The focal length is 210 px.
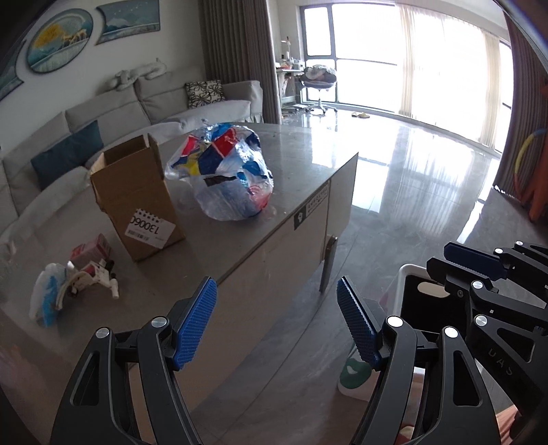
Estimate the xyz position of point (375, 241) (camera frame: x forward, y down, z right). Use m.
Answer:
(0.793, 0.052, 0.409)

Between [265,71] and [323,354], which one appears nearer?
[323,354]

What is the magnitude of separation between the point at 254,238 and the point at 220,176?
8.2cm

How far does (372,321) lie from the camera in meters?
0.08

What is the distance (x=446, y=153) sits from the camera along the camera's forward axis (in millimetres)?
1645

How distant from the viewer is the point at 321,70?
2576 mm

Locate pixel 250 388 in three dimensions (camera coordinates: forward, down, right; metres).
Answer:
(0.429, 0.412, -0.064)

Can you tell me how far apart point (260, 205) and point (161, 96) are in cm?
210.0

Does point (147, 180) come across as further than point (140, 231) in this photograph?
No

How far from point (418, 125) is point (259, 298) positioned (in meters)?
3.77

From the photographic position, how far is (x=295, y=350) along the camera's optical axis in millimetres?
509

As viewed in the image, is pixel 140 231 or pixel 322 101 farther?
pixel 322 101

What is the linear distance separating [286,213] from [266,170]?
0.06 metres

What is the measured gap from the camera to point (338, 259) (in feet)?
2.44

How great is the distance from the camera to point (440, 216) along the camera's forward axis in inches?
34.53

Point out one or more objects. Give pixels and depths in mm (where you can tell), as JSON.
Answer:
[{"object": "pink carton", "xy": [91, 251]}, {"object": "office chair", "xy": [320, 82], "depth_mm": 2625}, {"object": "grey counter", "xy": [301, 151], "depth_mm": 454}, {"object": "open cardboard box", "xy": [137, 202], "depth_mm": 187}, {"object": "crumpled clear plastic bag", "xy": [226, 171]}]

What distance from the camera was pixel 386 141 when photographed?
1.81 m

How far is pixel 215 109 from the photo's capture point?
1511mm
